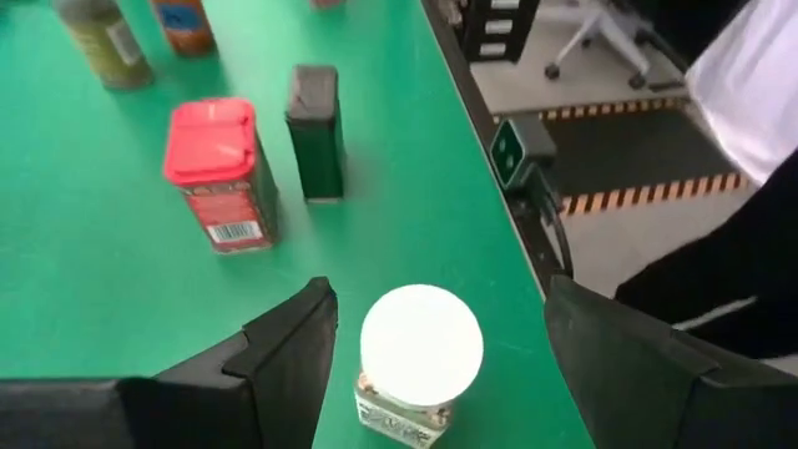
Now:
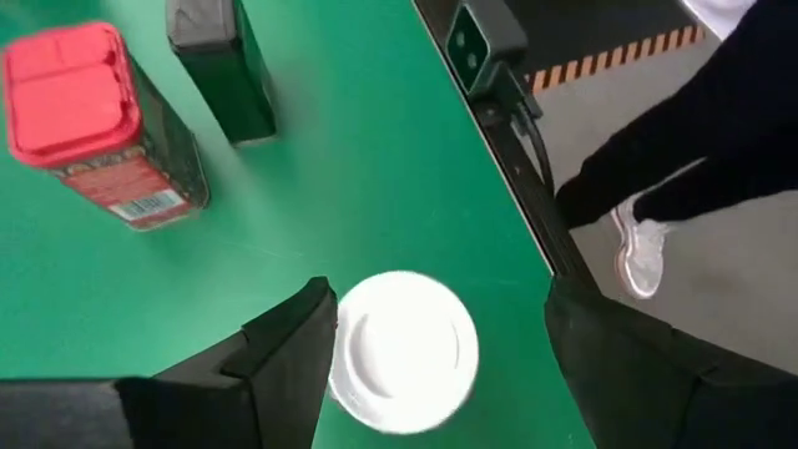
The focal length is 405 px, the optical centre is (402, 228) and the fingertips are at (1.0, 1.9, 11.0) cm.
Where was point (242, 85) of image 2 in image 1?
[328, 154]
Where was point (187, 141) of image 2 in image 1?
[273, 192]
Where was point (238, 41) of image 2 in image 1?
[333, 122]
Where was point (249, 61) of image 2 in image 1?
[337, 139]
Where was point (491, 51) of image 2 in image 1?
[526, 154]
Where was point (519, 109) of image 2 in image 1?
[546, 202]
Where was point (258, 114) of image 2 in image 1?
[333, 178]
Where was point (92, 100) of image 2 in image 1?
[226, 146]
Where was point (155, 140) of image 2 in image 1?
[256, 183]
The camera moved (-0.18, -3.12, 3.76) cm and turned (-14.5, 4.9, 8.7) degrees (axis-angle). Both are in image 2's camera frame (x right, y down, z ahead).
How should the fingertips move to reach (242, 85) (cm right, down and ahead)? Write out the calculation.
Same point in image 1: (328, 154)
Lens distortion: small, but the point shifts too little to triangulate reliably
Depth ≈ 20.6 cm
Right of the camera = (x − centre x) × depth / focal length = (242 − 402) × 20.6 / 405 = -8.1 cm
Down from the camera = (y − centre y) × depth / focal length = (85 − 228) × 20.6 / 405 = -7.3 cm
From the fingertips = (right, down, depth) − fingertips = (-8.1, -7.3, 20.6) − (1.0, 1.9, 11.0) = (-9.1, -9.2, 9.6) cm
Between the fingers? no
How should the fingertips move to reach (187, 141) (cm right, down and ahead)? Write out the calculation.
Same point in image 1: (273, 192)
Lens distortion: small
Corrected for the turn = (273, 192) rotated by (14.5, -4.9, -8.7) degrees = (213, 106)
Disparity in y = 106 − 141 = -35 px
Pixels from centre = 106 − 228 = -122 px
Depth = (focal length × move down − pixels from centre × move ahead) / disparity = (405 × (-3.12) − (-122) × 3.76) / (-35) = (-1263.6 − (-458.72)) / (-35) = -804.88 / (-35) = 23.0 cm
Right of the camera ≈ -12.4 cm
Down from the camera ≈ -5.0 cm
From the fingertips = (right, down, depth) − fingertips = (-12.4, -5.0, 23.0) − (1.0, 1.9, 11.0) = (-13.4, -6.9, 12.0) cm
Between the fingers? no
